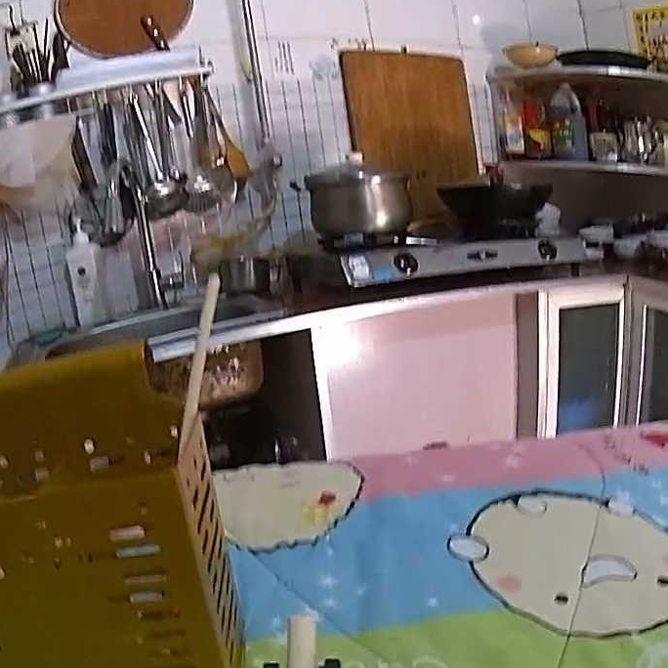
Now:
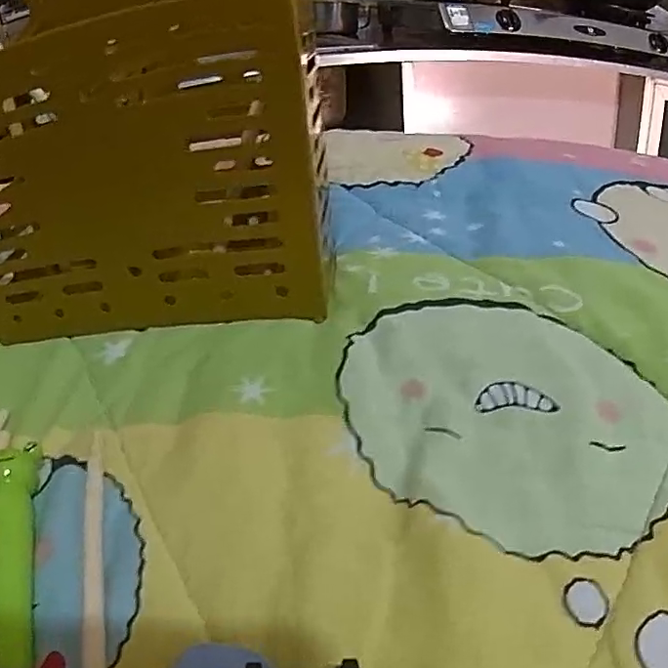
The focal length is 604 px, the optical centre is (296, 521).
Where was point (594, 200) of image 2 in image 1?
[468, 533]
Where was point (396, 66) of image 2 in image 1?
[305, 333]
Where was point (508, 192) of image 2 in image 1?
[391, 542]
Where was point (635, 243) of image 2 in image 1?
[501, 582]
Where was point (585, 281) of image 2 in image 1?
[451, 644]
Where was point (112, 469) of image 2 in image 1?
out of view
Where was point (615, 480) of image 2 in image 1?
out of view
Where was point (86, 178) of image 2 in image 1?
[35, 619]
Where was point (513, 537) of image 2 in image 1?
out of view
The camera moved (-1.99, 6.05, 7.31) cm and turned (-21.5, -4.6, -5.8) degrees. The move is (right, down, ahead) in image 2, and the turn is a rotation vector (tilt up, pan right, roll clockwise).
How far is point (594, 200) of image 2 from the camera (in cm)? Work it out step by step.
In image 1: (468, 533)
Lens distortion: too large to triangulate
Depth ≈ 26.4 cm
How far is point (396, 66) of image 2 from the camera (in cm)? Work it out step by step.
In image 1: (305, 333)
Lens distortion: too large to triangulate
Depth ≈ 82.3 cm
